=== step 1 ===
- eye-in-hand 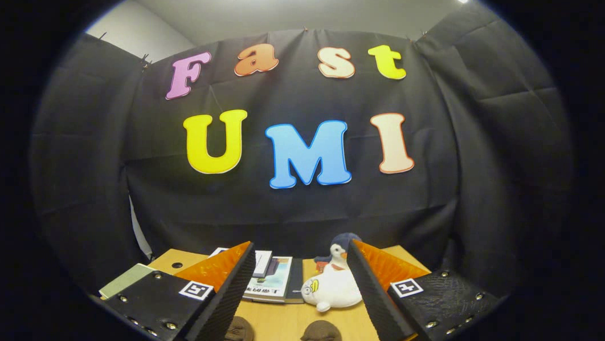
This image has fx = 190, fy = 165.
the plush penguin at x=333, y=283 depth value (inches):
15.7
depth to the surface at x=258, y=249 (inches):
31.0
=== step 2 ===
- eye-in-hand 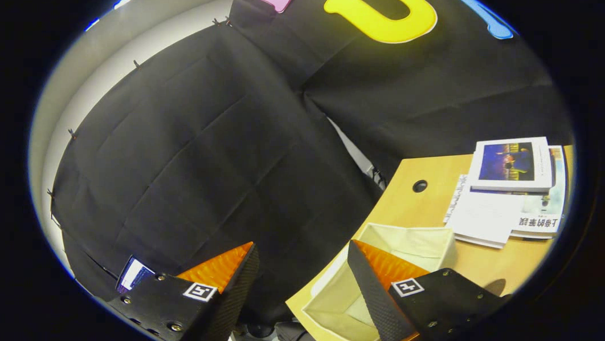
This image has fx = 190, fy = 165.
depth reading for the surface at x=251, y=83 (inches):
32.2
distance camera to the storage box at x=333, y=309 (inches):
11.9
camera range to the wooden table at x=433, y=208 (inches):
17.5
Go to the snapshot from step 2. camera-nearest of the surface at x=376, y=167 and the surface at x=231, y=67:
surface at x=231, y=67
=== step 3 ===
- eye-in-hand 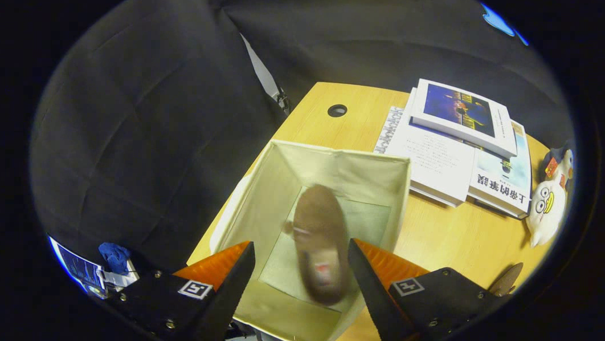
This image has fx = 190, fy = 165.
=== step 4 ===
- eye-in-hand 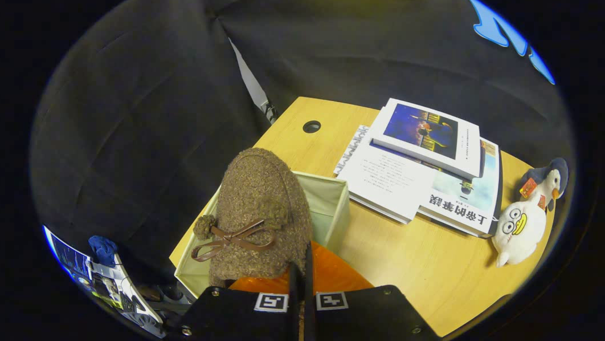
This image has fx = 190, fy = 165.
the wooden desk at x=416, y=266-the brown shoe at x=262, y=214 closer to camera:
brown shoe
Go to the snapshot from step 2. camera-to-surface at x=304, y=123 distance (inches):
34.3
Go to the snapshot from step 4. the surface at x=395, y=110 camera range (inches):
15.1
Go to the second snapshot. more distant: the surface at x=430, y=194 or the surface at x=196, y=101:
surface at x=196, y=101
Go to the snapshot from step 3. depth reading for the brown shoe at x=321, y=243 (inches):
12.0
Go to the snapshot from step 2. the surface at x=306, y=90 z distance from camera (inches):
35.5
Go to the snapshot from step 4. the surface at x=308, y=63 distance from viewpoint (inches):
22.5
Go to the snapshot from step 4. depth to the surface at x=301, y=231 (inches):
5.1
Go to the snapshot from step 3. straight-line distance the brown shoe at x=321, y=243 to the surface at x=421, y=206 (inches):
8.1
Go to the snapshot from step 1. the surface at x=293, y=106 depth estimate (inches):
30.8
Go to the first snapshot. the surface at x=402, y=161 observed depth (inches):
29.6
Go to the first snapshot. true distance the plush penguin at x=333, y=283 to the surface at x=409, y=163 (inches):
25.5
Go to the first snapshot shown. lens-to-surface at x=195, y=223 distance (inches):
31.1
